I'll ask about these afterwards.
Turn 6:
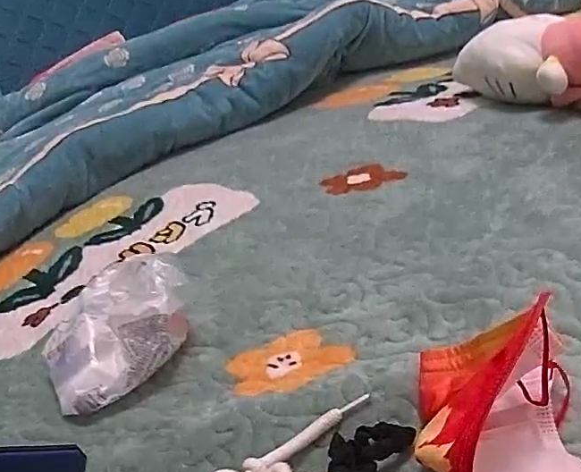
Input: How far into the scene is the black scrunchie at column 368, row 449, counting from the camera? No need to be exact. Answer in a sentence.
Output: Judging by eye, the black scrunchie at column 368, row 449 is 26cm from the camera.
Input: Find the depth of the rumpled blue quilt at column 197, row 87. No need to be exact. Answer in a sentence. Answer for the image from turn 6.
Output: Looking through the camera, the rumpled blue quilt at column 197, row 87 is about 85cm away.
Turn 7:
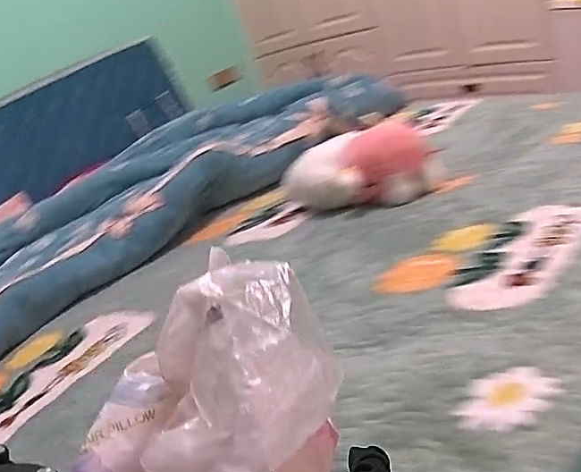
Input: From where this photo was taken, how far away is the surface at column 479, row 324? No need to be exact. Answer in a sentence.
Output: The camera sees the surface at column 479, row 324 at a depth of 49cm.
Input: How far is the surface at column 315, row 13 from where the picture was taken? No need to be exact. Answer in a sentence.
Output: The estimated depth of the surface at column 315, row 13 from the camera is 265cm.
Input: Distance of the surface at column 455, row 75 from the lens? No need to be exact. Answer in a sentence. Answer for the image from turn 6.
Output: Along the camera's viewing axis, the surface at column 455, row 75 is 73cm out.
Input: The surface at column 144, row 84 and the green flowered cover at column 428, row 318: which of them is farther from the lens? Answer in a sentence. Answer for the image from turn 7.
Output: When the surface at column 144, row 84 and the green flowered cover at column 428, row 318 are compared by camera distance, the farther is the surface at column 144, row 84.
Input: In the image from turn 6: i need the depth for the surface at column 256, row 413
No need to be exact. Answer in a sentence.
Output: From the lens, the surface at column 256, row 413 is about 32cm away.
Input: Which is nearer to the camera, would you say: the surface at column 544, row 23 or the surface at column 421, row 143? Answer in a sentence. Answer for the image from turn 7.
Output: Between the surface at column 544, row 23 and the surface at column 421, row 143, the one that comes first in depth is the surface at column 421, row 143.
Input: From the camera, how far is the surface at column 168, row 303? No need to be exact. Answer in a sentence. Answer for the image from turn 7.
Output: Relative to the camera, the surface at column 168, row 303 sits at a depth of 84cm.
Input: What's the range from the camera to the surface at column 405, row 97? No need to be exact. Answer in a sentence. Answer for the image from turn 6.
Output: Measured from the camera, the surface at column 405, row 97 is 80cm away.
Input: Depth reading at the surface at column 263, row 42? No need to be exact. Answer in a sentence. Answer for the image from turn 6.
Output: The photo places the surface at column 263, row 42 at a depth of 92cm.
